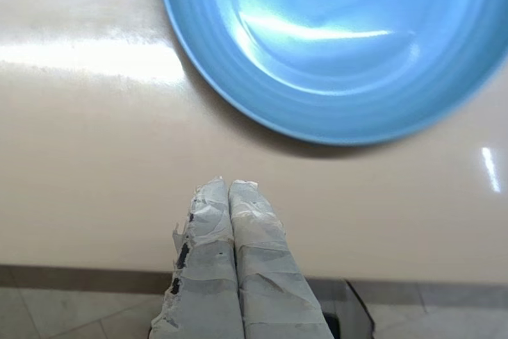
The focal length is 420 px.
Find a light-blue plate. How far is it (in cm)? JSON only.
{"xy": [347, 61], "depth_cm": 23.5}
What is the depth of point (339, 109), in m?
0.228
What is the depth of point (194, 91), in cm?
24.3
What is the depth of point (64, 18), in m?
0.237
